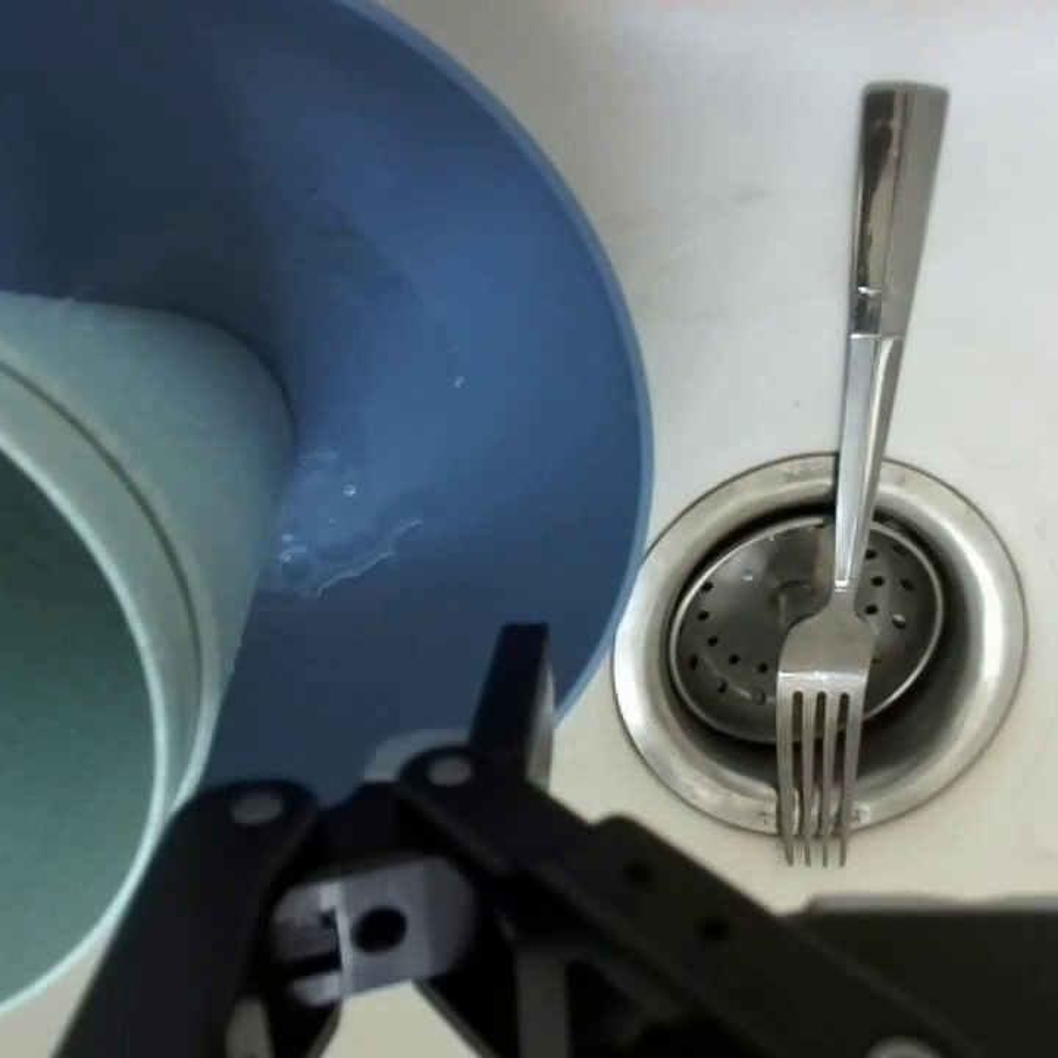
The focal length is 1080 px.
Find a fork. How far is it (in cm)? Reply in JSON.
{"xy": [828, 656], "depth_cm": 31.0}
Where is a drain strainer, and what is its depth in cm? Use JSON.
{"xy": [756, 592], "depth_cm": 30.3}
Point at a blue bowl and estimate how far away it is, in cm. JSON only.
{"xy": [232, 163], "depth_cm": 24.4}
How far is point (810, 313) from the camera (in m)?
0.267
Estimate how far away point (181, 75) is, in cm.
23.2
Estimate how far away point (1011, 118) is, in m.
0.249
